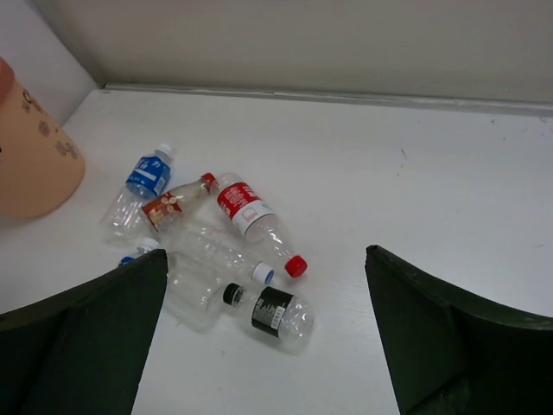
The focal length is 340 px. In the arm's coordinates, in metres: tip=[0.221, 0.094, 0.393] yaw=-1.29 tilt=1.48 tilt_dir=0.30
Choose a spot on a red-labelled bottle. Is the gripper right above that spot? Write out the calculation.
Red-labelled bottle: at (248, 212)
Where the gripper would land: (327, 380)
Gap right in the picture ≈ -0.101 m
Gap up in the picture ≈ 0.238 m
Picture right, in the arm's axes = (cos(yaw), sin(yaw)) = (cos(-1.29), sin(-1.29)) = (0.277, -0.961)
Picture up, in the arm's axes = (-sin(yaw), cos(yaw)) = (0.961, 0.277)
Move = gap right · picture right + gap up · picture up = -0.101 · (0.277, -0.961) + 0.238 · (0.961, 0.277) = (0.201, 0.163) m
New position = tip + move = (0.221, 0.094) + (0.201, 0.163) = (0.422, 0.257) m
Length of the move = √(0.201² + 0.163²) = 0.259 m
Lined up (within 0.02 m)? 0.259 ≥ 0.02, so no
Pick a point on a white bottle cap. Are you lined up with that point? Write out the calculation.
White bottle cap: at (263, 274)
Where the gripper would land: (327, 380)
Gap right in the picture ≈ -0.078 m
Gap up in the picture ≈ 0.139 m
Picture right, in the arm's axes = (cos(yaw), sin(yaw)) = (cos(-1.29), sin(-1.29)) = (0.277, -0.961)
Picture up, in the arm's axes = (-sin(yaw), cos(yaw)) = (0.961, 0.277)
Move = gap right · picture right + gap up · picture up = -0.078 · (0.277, -0.961) + 0.139 · (0.961, 0.277) = (0.112, 0.113) m
New position = tip + move = (0.221, 0.094) + (0.112, 0.113) = (0.333, 0.207) m
Length of the move = √(0.112² + 0.113²) = 0.159 m
Lined up (within 0.02 m)? 0.159 ≥ 0.02, so no
